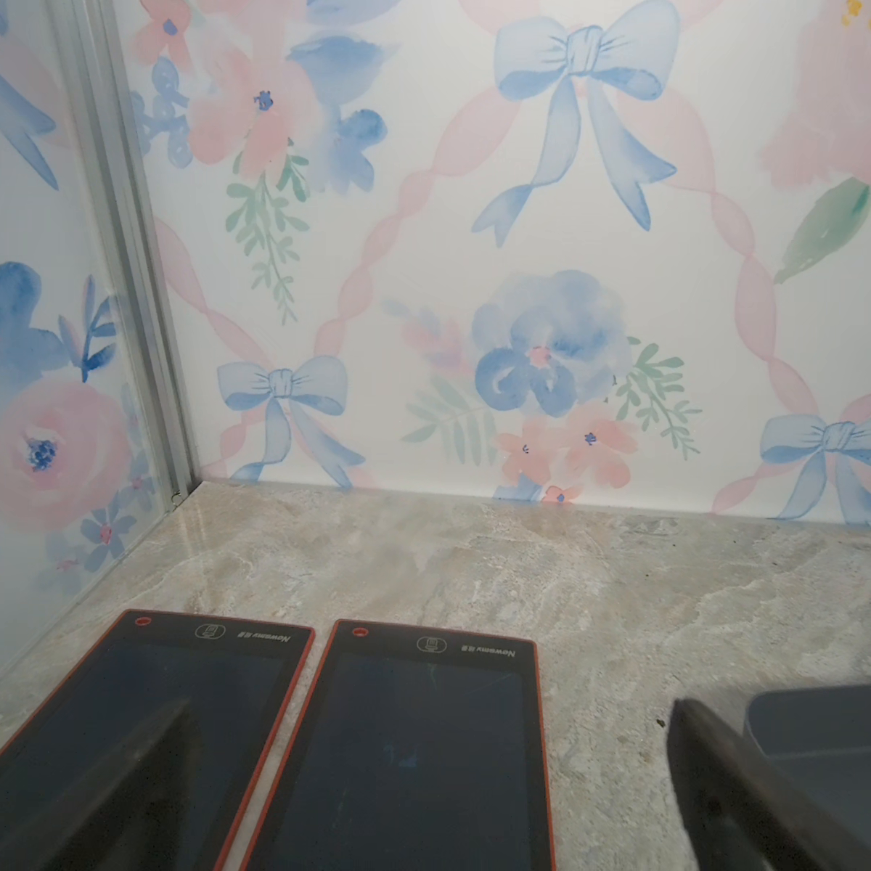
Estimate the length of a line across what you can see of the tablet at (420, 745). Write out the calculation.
Actual span ≈ 14.2 cm
Edges: (291, 745), (544, 745)
Span in the image = 544 - 291 = 253 px
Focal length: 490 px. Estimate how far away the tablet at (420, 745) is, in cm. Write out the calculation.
Depth = focal length * actual span / span in the image = 490 * 14.2 / 253 = 27.5 cm
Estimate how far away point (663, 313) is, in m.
0.461
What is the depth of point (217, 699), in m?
0.298
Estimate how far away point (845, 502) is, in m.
0.509
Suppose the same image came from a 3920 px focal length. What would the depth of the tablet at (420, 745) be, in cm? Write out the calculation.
Depth = focal length * actual span / span in the image = 3920 * 14.2 / 253 = 220.0 cm
